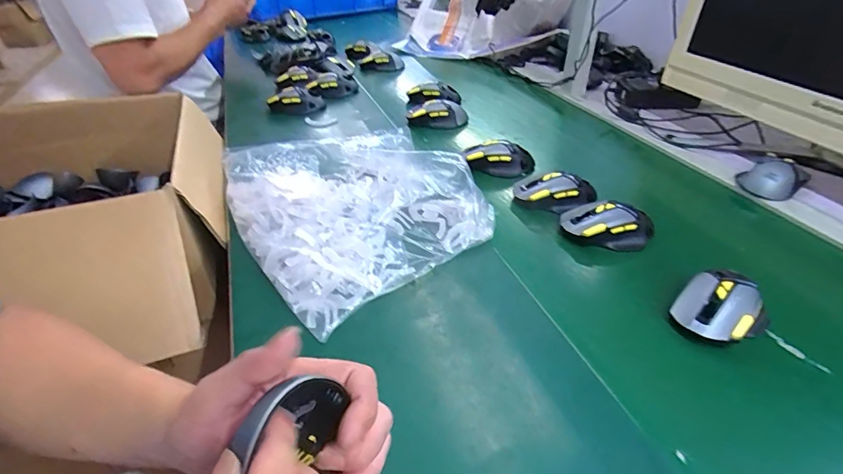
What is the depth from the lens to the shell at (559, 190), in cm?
59.7
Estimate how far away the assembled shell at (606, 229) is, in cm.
53.8
